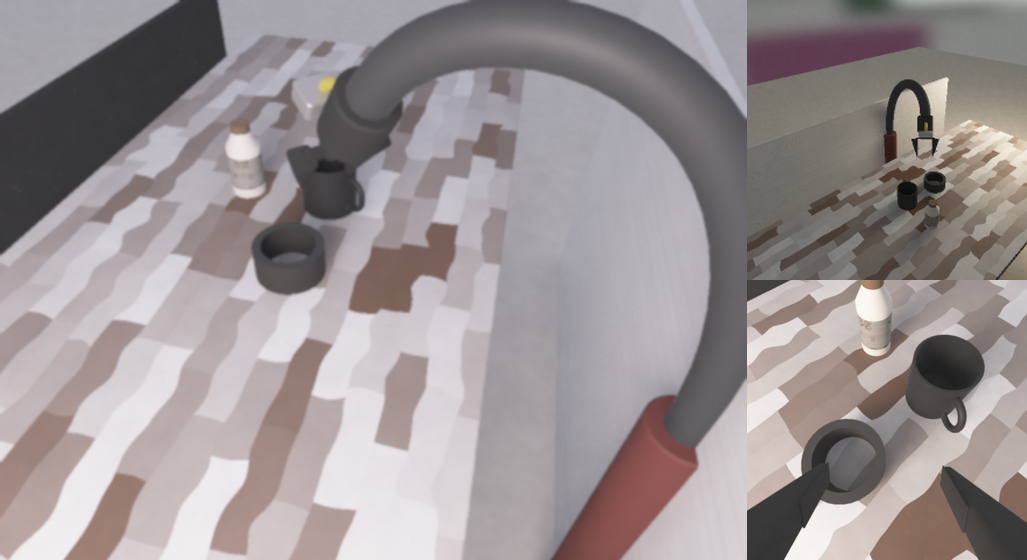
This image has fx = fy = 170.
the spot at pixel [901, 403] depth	27.8 centimeters.
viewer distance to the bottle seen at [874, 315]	23.5 centimeters.
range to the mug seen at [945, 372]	27.9 centimeters.
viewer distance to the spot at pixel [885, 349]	30.6 centimeters.
